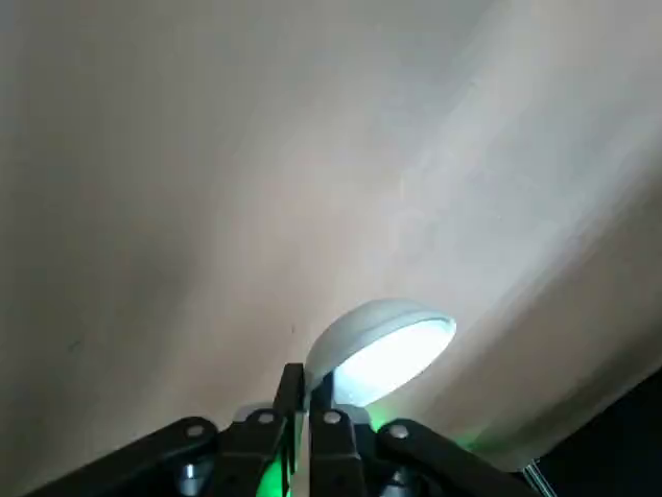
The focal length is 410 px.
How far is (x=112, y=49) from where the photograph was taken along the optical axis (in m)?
0.23

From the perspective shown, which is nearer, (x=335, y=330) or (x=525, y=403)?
(x=335, y=330)

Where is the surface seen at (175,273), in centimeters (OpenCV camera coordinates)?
(-13.2, 2.1, 34.4)

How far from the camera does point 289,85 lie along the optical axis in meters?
0.28

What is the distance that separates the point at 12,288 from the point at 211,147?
0.19 meters

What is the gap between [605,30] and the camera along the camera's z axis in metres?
0.34

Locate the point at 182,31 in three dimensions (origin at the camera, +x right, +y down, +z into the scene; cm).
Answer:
(-8.7, -12.7, 23.9)

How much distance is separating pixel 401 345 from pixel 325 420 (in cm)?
5.6

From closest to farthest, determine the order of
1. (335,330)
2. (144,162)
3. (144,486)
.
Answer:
(144,486) < (335,330) < (144,162)

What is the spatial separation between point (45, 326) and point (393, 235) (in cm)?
31.7

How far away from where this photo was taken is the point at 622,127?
42.3 centimetres

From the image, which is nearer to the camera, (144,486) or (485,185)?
(144,486)

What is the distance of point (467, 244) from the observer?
1.498 ft

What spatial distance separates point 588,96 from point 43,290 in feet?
1.65

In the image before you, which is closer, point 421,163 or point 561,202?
point 421,163

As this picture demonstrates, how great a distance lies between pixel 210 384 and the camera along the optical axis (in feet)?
1.50

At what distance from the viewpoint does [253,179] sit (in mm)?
314

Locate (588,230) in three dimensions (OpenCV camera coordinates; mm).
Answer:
(338, -24, 526)

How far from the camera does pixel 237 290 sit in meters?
0.38

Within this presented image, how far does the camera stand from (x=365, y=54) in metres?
0.28

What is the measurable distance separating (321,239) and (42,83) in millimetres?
230

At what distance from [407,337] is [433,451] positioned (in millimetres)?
62

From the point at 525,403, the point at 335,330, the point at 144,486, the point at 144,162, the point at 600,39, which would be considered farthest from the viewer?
the point at 525,403
